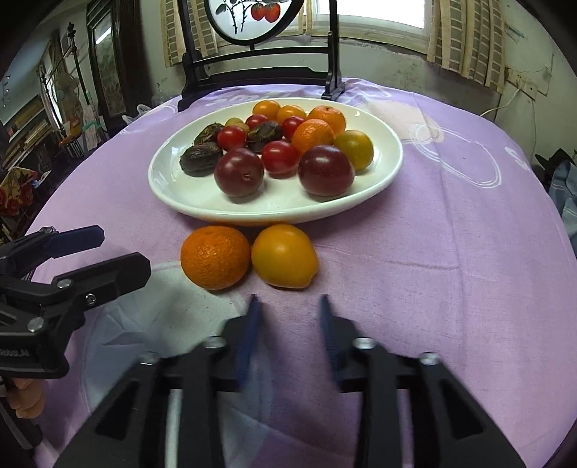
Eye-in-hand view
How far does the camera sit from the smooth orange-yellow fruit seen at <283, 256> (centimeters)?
I'd say 12.1 centimeters.
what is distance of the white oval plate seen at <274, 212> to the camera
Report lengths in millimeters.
Around 126 millimeters.
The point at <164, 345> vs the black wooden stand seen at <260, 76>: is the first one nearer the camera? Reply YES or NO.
YES
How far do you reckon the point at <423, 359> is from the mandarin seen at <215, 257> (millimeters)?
My estimate is 113 millimeters.
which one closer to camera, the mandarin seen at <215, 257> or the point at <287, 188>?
the mandarin seen at <215, 257>
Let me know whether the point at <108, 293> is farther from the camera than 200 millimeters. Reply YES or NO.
NO
